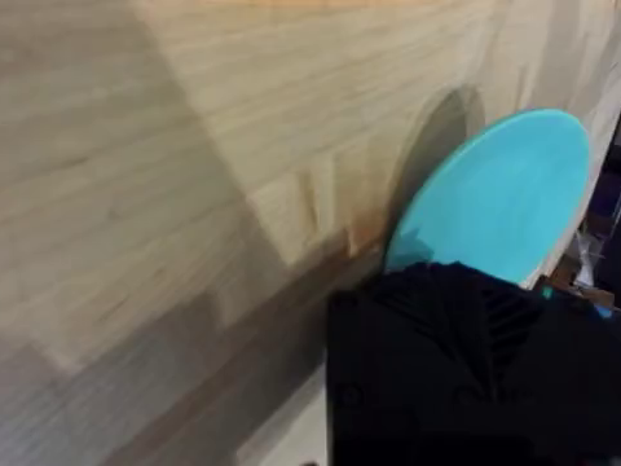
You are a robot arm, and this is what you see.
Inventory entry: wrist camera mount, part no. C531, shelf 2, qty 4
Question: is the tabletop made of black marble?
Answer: No, the tabletop is light wood.

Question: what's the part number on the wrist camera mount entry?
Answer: The part number is C531.

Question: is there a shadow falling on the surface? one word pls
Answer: Yes

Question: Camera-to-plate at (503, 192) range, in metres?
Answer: 0.196 m.

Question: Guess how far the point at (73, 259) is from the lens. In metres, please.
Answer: 0.082 m.

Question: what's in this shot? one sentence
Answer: A turquoise plate-like disc sits by a black gripper over a light wood surface, with some blurry clutter in the background.

